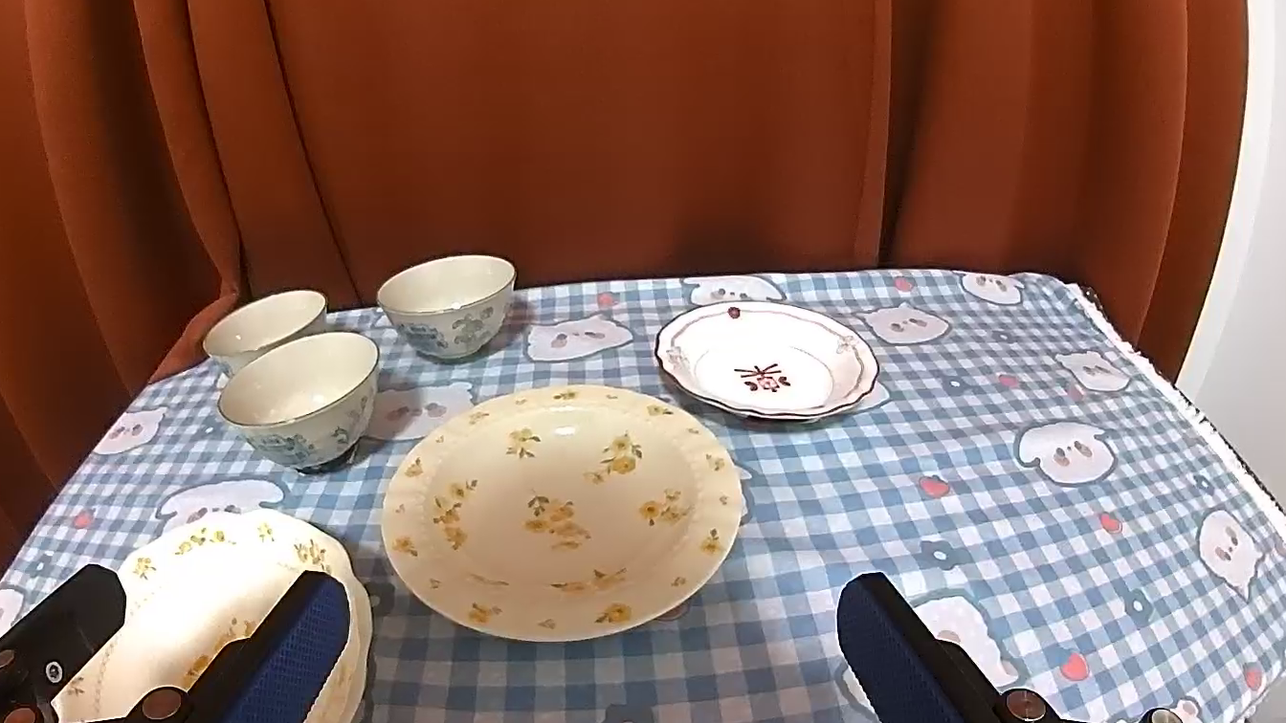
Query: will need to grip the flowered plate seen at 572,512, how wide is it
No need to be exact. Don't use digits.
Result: Twenty centimetres
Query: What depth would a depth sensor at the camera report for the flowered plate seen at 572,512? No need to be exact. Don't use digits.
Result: Thirty-six centimetres
